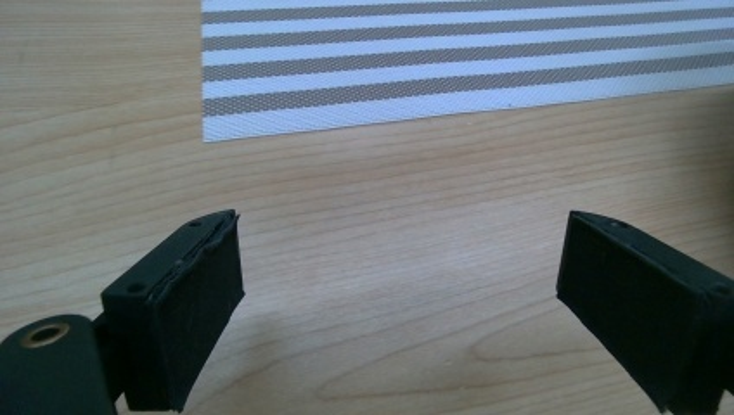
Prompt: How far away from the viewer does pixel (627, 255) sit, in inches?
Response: 2.9

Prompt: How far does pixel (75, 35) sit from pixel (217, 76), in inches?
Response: 2.9

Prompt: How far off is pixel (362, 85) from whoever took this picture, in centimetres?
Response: 18.1

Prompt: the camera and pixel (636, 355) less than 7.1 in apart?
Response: yes

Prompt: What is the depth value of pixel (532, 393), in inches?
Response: 4.6

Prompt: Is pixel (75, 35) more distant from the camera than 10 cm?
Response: yes

